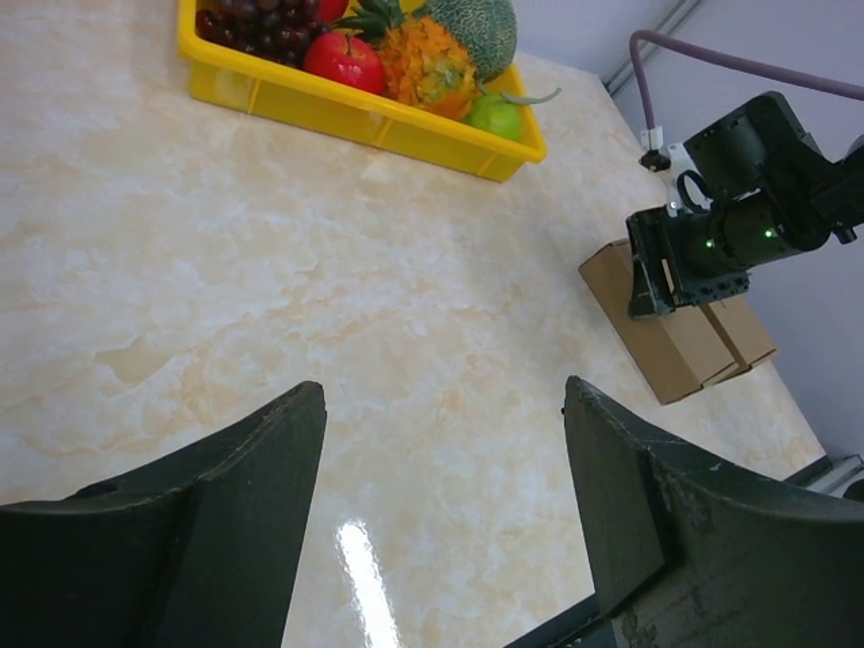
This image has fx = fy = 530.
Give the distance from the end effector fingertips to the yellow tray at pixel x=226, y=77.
The gap is 40 cm.
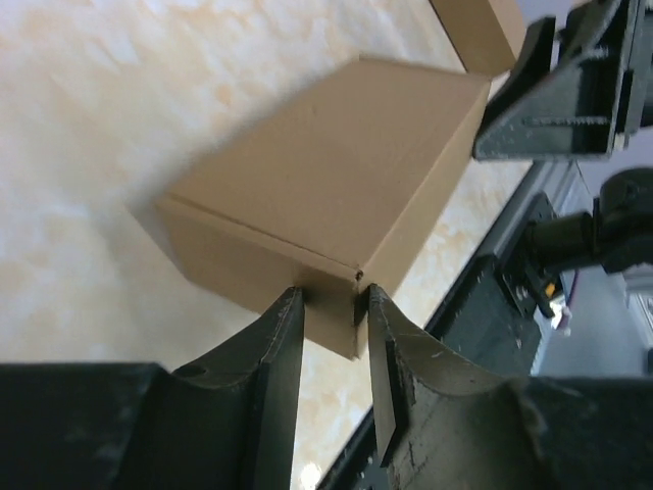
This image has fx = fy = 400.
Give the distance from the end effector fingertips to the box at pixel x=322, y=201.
The gap is 4 cm.
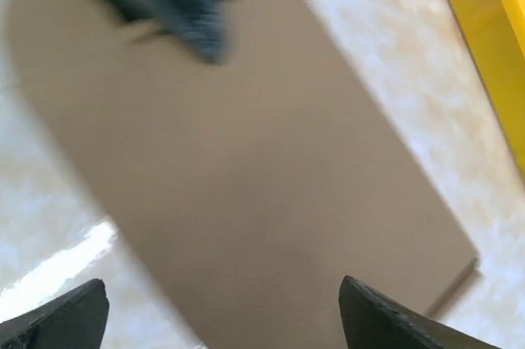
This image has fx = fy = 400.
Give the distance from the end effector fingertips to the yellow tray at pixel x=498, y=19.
The gap is 32 cm.
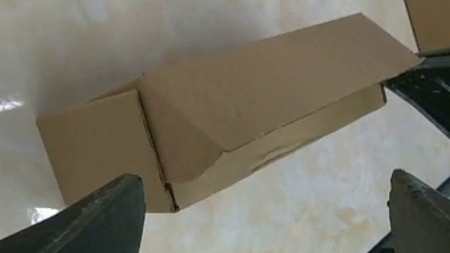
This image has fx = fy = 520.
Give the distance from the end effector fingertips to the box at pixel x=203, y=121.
The gap is 5 cm.
